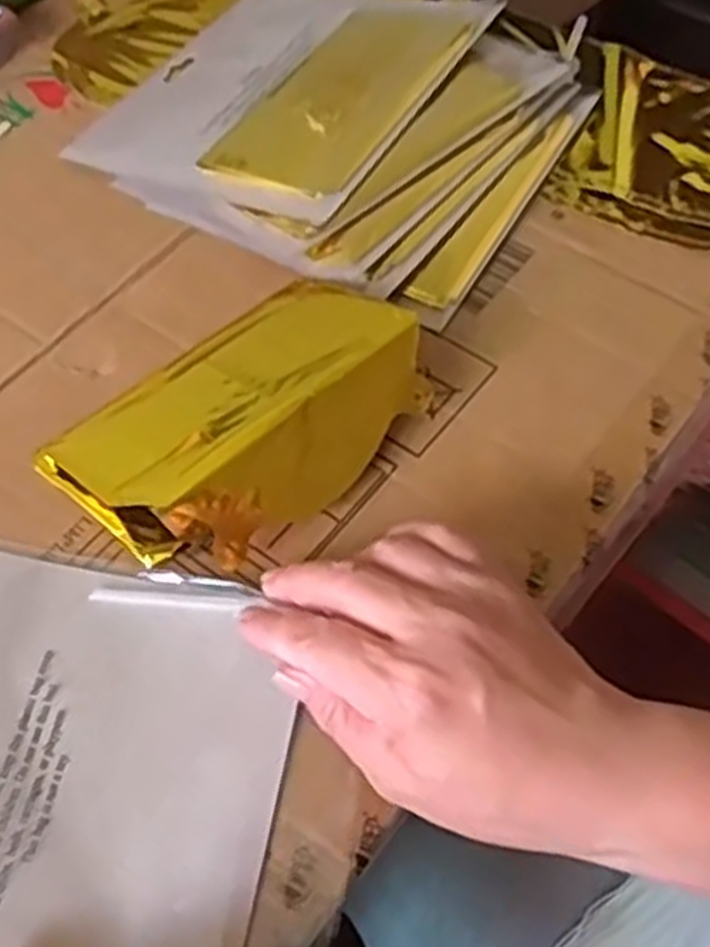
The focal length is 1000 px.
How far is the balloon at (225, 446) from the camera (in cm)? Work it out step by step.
Edges: (98, 525), (414, 315)
Physical size ≈ 15.5 cm
Apparent size = √((414 - 98)² + (525 - 315)²) = 379 px
Distance = focal length · physical size / apparent size = 1000 · 15.5 / 379 = 40.9 cm
